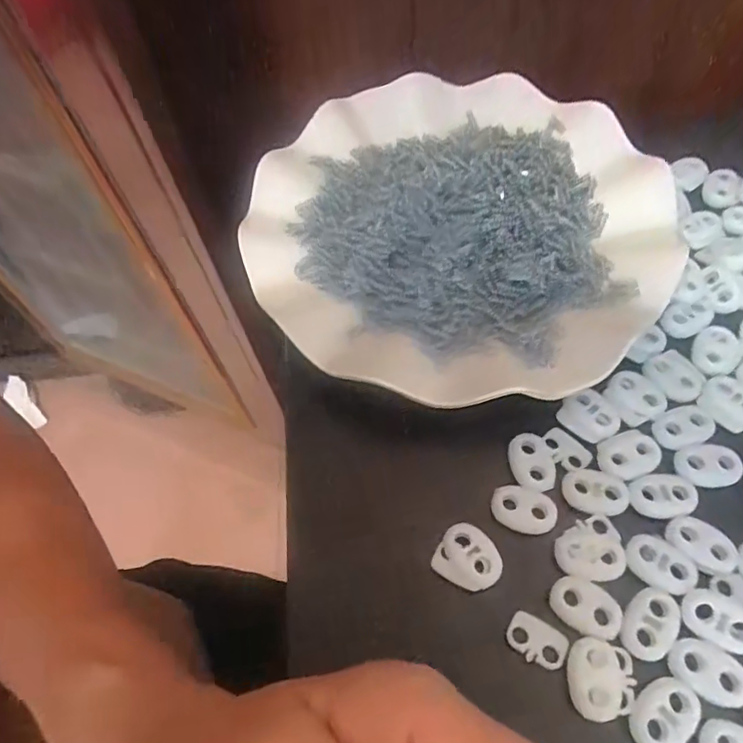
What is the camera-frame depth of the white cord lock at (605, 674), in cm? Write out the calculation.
Opposite edges: (597, 638), (597, 722)
Actual size across the view ≈ 2.5 cm
Apparent size = 722 - 638 = 84 px
Focal length ≈ 570 px
Distance = focal length * actual size / apparent size = 570 * 2.5 / 84 = 17.0 cm
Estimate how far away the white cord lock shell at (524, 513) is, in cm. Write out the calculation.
Opposite edges: (491, 499), (556, 522)
Actual size across the view ≈ 2.4 cm
Apparent size = sqrt((556 - 491)^2 + (522 - 499)^2) = 69 px
Distance = focal length * actual size / apparent size = 570 * 2.4 / 69 = 19.8 cm
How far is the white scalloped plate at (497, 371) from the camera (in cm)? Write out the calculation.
Opposite edges: (237, 245), (686, 245)
Actual size across the view ≈ 19.9 cm
Apparent size = 686 - 237 = 449 px
Distance = focal length * actual size / apparent size = 570 * 19.9 / 449 = 25.3 cm
